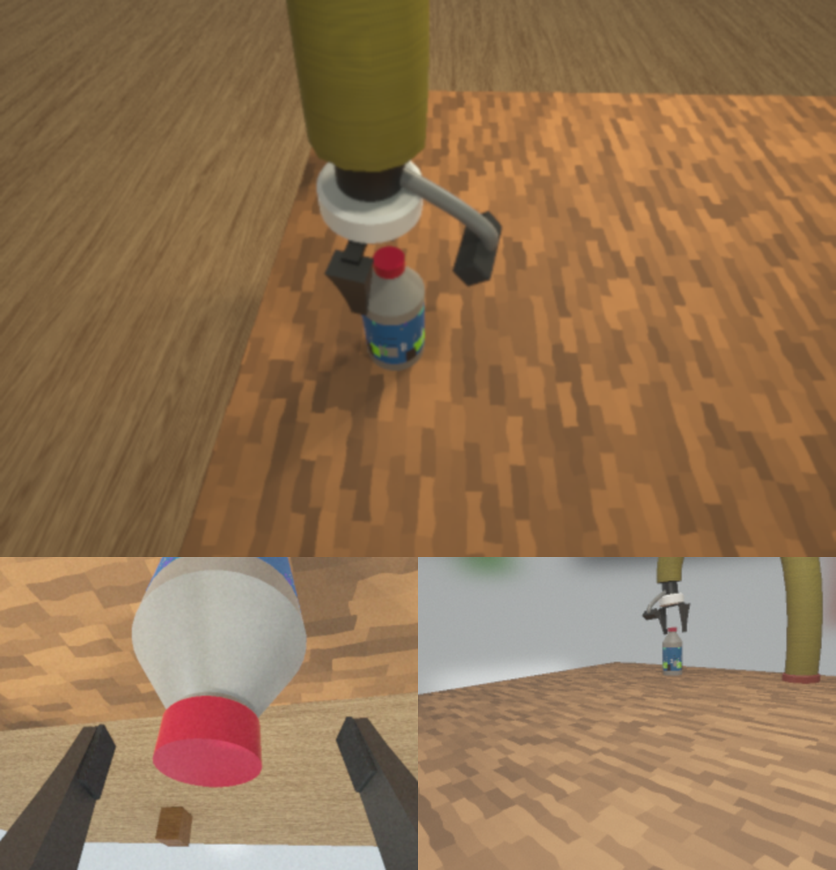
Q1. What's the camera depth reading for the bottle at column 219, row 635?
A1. around 0.075 meters

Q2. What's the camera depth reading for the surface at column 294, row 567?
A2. around 0.170 meters

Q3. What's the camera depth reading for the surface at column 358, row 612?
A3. around 0.193 meters

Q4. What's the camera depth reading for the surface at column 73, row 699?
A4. around 0.318 meters

